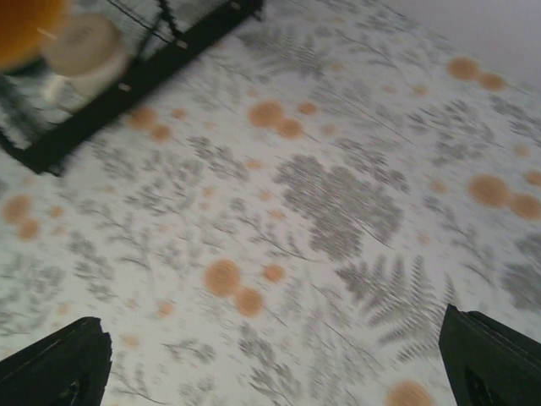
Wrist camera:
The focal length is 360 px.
Operator: Is the gripper's horizontal pixel coordinate larger or smaller than the mug at (85, 54)'s, when x is measured from the right edge of the camera image?
(1) larger
(2) smaller
Robot: (2)
Operator: If a tool sits on the left side of the mug at (85, 54) in the camera's view and pushes it sideways, will the mug at (85, 54) move away from the gripper?
(1) yes
(2) no
Robot: (2)
